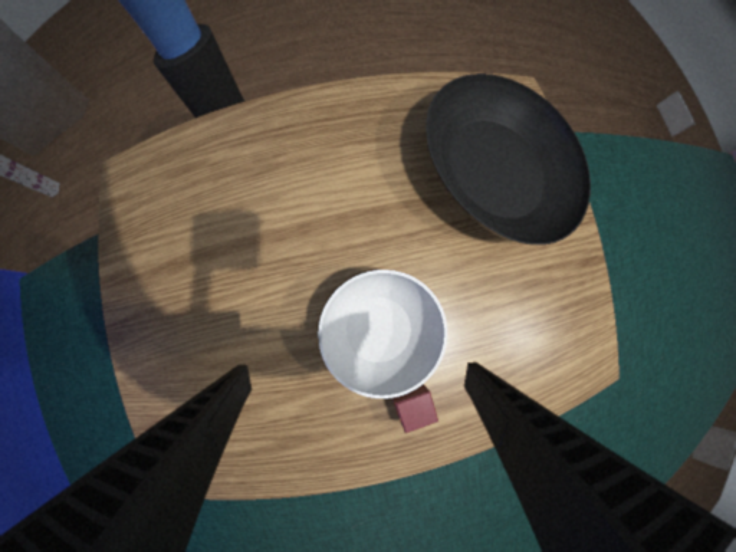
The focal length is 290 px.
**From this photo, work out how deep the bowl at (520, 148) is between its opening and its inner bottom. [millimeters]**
41

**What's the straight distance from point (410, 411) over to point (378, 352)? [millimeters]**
57

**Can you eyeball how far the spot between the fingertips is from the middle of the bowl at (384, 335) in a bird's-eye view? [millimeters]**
24

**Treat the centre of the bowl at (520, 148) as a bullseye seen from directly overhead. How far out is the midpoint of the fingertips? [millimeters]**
225

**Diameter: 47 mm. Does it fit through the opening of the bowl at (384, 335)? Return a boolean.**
true

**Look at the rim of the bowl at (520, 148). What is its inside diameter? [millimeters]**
178

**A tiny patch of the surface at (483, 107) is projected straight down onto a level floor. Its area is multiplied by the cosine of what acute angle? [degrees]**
42

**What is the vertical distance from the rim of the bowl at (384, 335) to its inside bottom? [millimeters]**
41

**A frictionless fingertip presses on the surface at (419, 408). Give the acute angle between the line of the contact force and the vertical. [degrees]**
0

